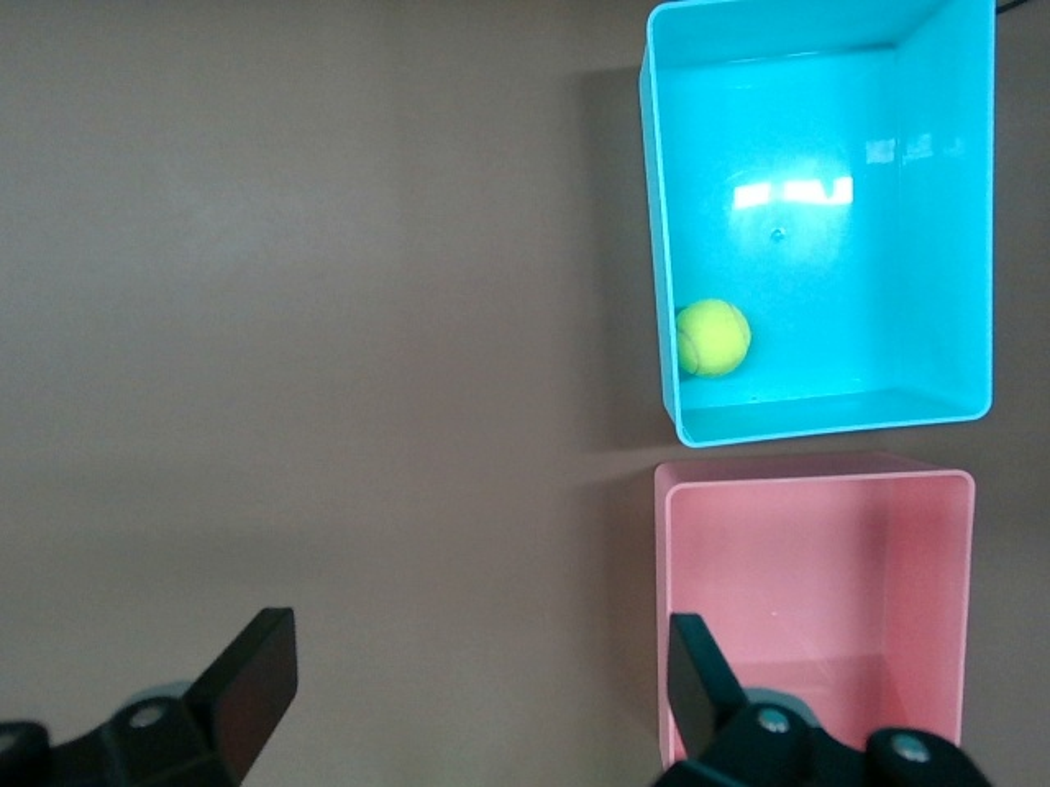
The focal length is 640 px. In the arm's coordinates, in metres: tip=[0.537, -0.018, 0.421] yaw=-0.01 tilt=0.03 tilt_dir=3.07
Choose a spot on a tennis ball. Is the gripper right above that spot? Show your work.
Tennis ball: pixel (712, 327)
Spot straight below the gripper: (525, 408)
Offset right in the image ≈ 0.155 m
Offset up in the image ≈ 0.074 m
Image right, in the arm's axes = (cos(yaw), sin(yaw)) = (cos(-0.01), sin(-0.01)) = (1.000, -0.010)
Image up, in the arm's axes = (-sin(yaw), cos(yaw)) = (0.010, 1.000)
Move = offset right × image right + offset up × image up = 0.155 × (1.000, -0.010) + 0.074 × (0.010, 1.000) = (0.156, 0.072) m
New position = tip + move = (0.537, -0.018) + (0.156, 0.072) = (0.693, 0.054) m
Length of the move = √(0.156² + 0.072²) = 0.172 m
Lined up (within 0.02 m)? 0.172 ≥ 0.02, so no
